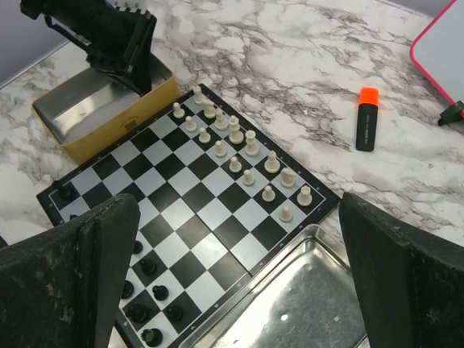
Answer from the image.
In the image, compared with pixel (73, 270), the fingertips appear higher.
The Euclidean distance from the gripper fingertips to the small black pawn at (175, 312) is 27 centimeters.
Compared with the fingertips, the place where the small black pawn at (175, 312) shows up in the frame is lower.
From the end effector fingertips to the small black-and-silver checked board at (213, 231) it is 28 centimeters.
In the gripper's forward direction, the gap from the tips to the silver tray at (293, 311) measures 3 centimeters.
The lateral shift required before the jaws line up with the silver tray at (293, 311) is 5 centimeters right.
